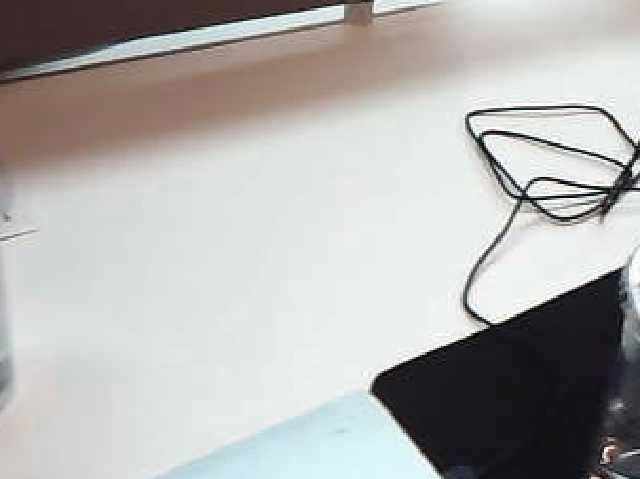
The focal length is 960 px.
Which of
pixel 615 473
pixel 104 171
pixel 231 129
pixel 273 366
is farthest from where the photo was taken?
pixel 231 129

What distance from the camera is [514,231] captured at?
0.614 metres

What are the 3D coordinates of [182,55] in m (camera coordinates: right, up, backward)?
(-0.100, 0.137, -0.753)

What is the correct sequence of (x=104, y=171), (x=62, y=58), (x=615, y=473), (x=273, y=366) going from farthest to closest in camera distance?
(x=62, y=58)
(x=104, y=171)
(x=273, y=366)
(x=615, y=473)

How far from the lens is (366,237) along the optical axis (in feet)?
1.975

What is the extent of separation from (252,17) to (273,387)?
1.126 feet

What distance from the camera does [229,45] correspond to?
0.769 metres

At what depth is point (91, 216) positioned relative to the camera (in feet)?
1.986

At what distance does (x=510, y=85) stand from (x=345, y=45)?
136 millimetres

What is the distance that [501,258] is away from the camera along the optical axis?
23.36 inches

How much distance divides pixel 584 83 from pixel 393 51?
0.156m

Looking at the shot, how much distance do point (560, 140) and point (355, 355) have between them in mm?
273

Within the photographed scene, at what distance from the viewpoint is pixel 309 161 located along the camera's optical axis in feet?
2.164

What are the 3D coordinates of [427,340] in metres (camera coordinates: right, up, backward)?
(0.060, -0.057, -0.536)

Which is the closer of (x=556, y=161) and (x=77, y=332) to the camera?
(x=77, y=332)

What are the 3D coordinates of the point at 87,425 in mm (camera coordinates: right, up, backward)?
(-110, -90, -486)

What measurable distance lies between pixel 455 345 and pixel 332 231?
0.121 m

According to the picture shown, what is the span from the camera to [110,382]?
0.506 metres

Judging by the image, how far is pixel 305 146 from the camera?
672 millimetres

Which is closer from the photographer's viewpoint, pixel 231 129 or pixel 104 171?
pixel 104 171

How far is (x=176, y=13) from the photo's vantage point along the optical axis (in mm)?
715

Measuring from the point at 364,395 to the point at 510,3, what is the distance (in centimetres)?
50.3

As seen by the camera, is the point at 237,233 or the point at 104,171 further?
the point at 104,171
